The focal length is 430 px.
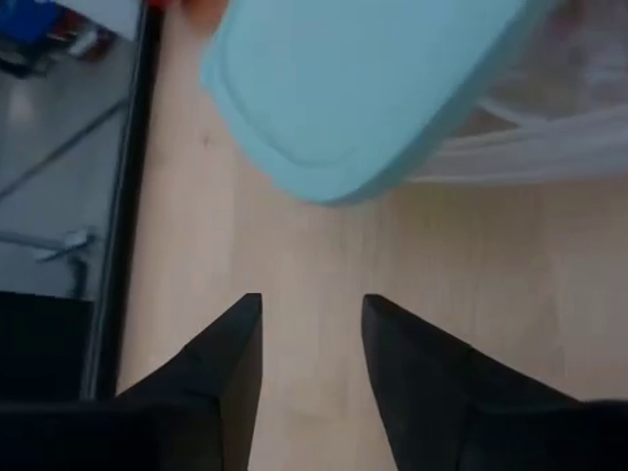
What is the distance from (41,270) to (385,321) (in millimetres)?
2950

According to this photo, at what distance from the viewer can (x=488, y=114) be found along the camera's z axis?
7.34 inches

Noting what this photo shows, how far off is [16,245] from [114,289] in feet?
8.57

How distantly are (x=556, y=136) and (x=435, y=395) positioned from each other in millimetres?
136

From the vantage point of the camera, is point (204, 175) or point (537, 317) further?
point (204, 175)

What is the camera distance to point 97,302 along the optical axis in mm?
332

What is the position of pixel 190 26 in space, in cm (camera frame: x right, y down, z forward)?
(-11.2, -18.8, 37.3)

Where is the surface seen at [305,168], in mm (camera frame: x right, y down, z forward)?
(-3, -22, 142)

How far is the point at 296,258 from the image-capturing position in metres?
0.23

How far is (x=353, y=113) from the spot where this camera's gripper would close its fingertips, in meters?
0.07

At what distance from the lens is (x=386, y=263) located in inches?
7.87

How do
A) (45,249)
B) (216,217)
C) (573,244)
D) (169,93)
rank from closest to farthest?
(573,244)
(216,217)
(169,93)
(45,249)

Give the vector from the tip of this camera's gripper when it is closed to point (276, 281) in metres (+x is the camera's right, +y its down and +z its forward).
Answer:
(-0.022, 0.006, 0.130)

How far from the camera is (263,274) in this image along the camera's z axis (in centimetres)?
24.8

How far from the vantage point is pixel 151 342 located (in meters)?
0.30

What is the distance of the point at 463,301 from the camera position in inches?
6.90

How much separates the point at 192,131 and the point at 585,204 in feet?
0.88

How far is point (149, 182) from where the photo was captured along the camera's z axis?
35.8 centimetres

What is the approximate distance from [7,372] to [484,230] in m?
1.88

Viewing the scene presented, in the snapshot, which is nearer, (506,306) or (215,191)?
(506,306)

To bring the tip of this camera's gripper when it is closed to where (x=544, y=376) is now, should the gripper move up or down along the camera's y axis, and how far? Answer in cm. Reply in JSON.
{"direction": "down", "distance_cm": 2.9}

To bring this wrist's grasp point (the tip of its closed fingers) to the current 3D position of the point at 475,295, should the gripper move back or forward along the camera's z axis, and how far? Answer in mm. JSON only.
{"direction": "forward", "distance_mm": 63}

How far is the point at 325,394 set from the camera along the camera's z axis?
204 millimetres

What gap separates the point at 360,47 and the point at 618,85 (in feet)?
0.31

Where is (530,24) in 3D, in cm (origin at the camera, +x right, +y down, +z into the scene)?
(5.0, -4.9, 10.3)

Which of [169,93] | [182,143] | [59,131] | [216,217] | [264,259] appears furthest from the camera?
[59,131]
